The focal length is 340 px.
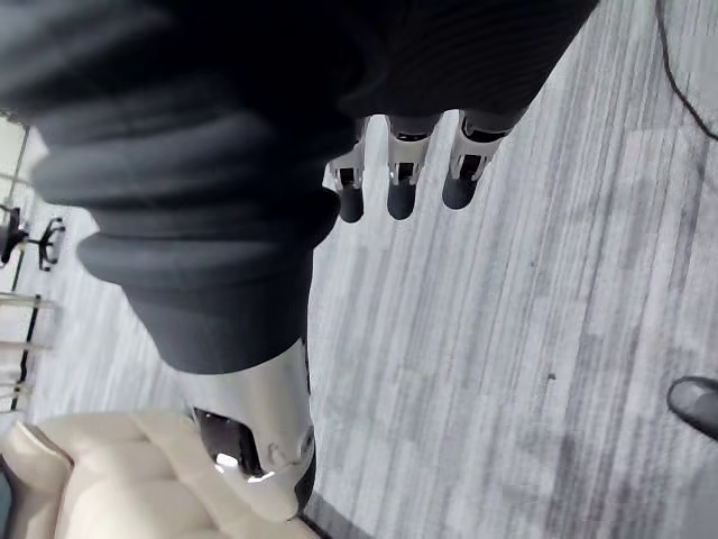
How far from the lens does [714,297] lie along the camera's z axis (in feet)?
1.42

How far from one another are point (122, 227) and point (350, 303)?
0.78 m

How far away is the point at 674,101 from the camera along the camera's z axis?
19.52 inches

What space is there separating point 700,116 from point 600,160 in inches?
5.14

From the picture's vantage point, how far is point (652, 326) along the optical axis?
46.7 cm

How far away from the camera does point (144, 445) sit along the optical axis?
42.86 inches

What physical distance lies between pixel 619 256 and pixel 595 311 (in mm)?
89

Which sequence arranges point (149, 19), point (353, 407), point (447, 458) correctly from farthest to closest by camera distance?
1. point (353, 407)
2. point (447, 458)
3. point (149, 19)

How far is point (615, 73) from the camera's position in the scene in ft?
1.81

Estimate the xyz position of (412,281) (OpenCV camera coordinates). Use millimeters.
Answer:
(133, -2, 724)

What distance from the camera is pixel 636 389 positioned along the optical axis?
46.4 cm

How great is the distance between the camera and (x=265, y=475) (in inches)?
3.10

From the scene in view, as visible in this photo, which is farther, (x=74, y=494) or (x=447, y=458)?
(x=74, y=494)

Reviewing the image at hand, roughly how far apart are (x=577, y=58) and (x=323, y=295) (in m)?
0.71

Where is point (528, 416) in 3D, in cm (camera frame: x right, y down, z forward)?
(28.5, 21.3, 53.9)

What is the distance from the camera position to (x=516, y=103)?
79mm

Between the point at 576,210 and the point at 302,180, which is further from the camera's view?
the point at 576,210

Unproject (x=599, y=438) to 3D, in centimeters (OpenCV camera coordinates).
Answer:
(35.5, 22.2, 47.9)

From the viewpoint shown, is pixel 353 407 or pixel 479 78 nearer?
pixel 479 78

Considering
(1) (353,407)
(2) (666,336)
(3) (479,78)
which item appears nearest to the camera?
(3) (479,78)

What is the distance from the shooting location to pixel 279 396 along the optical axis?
2.82 inches

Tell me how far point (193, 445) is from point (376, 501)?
75.9cm

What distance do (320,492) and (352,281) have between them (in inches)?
19.33
